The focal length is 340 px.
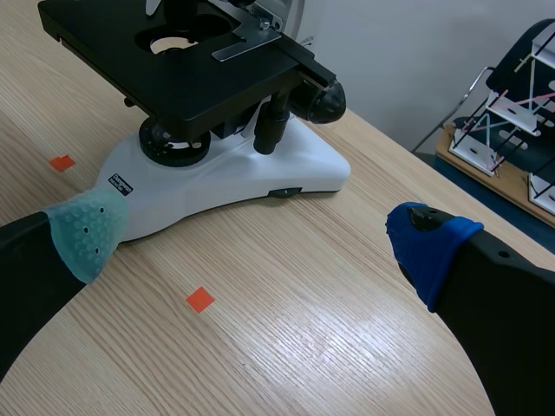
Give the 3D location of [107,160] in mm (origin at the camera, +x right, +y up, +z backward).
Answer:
(-162, 42, -310)

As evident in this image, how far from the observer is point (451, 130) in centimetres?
111.1

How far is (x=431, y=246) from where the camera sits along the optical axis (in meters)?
0.097

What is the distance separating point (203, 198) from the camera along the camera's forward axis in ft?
1.096

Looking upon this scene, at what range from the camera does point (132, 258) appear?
1.052ft

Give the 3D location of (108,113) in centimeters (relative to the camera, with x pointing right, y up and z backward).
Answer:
(-21.5, 11.4, -41.5)

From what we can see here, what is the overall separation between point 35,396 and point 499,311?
0.307 m

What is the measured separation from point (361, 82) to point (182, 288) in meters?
1.193

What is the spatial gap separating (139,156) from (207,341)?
17.7 centimetres

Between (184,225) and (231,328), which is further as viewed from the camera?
(184,225)

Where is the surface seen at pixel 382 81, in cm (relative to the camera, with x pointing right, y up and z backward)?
(38.0, 47.7, -128.5)

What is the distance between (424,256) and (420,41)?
1.282m

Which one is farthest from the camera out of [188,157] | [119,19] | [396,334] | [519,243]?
[519,243]

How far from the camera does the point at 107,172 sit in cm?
30.5

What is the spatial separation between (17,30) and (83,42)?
0.374m

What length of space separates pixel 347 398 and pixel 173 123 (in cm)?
26.9

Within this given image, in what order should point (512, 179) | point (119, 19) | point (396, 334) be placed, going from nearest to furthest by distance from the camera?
point (119, 19), point (396, 334), point (512, 179)

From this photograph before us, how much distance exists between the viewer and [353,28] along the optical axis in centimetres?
114.7

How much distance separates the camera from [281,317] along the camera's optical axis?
1.067 ft

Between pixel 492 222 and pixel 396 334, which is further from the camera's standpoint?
pixel 492 222

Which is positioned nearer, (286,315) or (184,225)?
(286,315)

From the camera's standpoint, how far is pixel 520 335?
0.229ft

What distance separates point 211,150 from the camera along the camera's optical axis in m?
0.324
